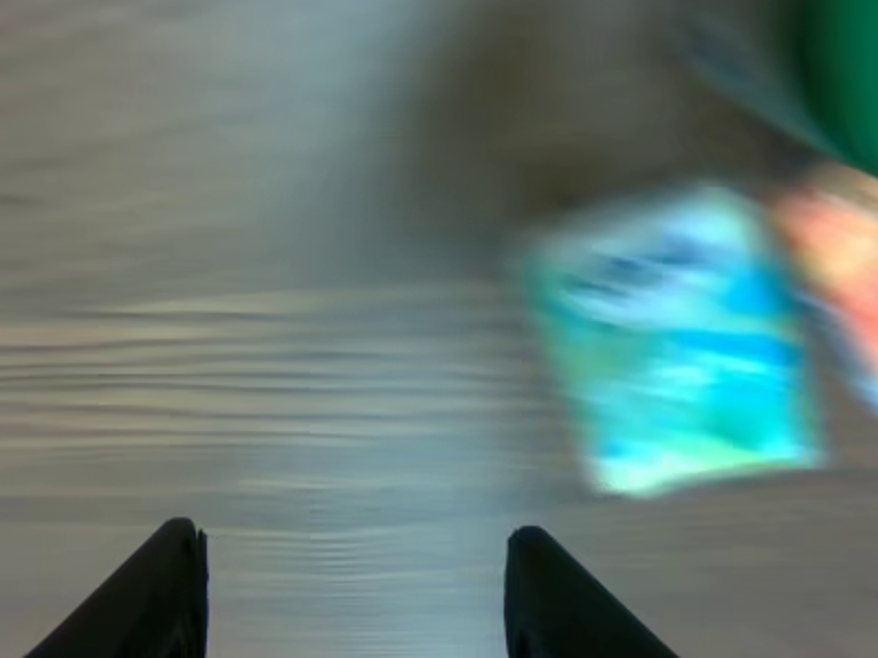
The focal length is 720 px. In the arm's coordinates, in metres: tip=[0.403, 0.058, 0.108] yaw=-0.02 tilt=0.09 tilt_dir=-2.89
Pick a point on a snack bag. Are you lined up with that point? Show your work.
Snack bag: pixel (652, 280)
Going straight down, the gripper lands at: (413, 241)
Gap right in the picture ~ 0.058 m
Gap up in the picture ~ 0.003 m
Picture right, in the arm's axes = (cos(yaw), sin(yaw)) = (cos(-0.02), sin(-0.02)) = (1.000, -0.020)
Picture up, in the arm's axes = (-sin(yaw), cos(yaw)) = (0.020, 1.000)
Move = gap right * picture right + gap up * picture up = 0.058 * (1.000, -0.020) + 0.003 * (0.020, 1.000) = (0.058, 0.002) m
New position = tip + move = (0.403, 0.058) + (0.058, 0.002) = (0.461, 0.060) m
Length of the move = sqrt(0.058**2 + 0.002**2) = 0.058 m
Lined up (within 0.02 m)? 0.058 >= 0.02, so no
